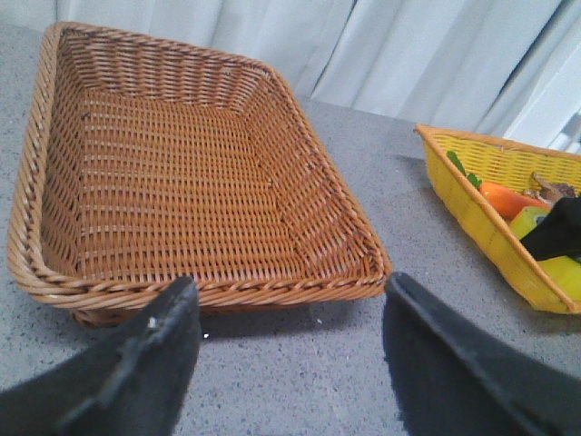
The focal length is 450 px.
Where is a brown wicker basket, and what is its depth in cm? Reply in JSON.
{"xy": [182, 182], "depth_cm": 39.5}
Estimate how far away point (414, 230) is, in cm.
49.9
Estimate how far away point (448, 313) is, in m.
0.090
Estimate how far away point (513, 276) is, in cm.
44.9
